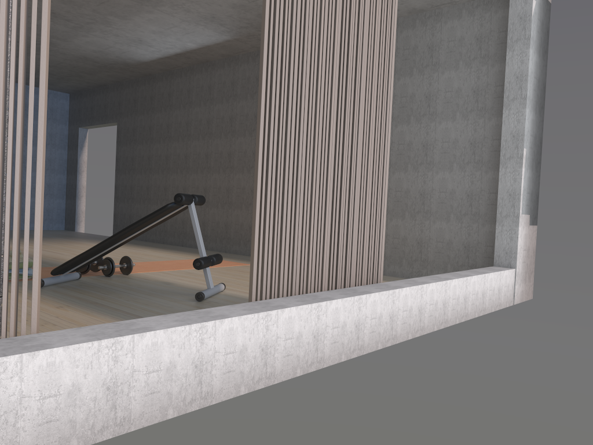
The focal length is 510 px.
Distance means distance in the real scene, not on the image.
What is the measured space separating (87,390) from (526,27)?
436 cm

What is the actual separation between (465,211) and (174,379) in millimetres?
3890

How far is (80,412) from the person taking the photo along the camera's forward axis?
1499 millimetres

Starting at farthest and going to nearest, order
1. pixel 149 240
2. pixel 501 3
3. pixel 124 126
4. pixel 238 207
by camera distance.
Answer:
pixel 124 126, pixel 149 240, pixel 238 207, pixel 501 3

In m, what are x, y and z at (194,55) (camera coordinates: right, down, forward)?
(-1.44, -2.36, 7.26)

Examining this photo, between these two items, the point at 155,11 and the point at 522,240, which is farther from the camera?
the point at 155,11

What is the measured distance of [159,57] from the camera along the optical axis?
743 cm

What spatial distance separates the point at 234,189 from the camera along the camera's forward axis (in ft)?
23.5

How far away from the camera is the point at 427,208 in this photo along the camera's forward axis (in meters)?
5.24

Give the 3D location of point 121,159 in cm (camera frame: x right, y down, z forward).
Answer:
(-310, -111, 910)

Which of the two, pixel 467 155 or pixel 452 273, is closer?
pixel 452 273

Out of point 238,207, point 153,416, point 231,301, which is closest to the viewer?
point 153,416

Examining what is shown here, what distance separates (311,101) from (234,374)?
1.34 metres

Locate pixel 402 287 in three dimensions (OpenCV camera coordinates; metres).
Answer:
(0.61, 0.37, 2.95)

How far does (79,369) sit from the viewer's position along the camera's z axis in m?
1.49

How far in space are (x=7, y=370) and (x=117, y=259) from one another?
463 cm

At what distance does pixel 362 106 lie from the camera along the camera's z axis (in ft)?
9.43

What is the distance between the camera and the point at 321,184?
2.63 meters

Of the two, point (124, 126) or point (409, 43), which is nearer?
point (409, 43)

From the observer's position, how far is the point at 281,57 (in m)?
2.39

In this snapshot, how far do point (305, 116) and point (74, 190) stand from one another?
893 centimetres

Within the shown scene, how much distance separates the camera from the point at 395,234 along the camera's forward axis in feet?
18.0

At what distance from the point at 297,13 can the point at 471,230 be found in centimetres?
321
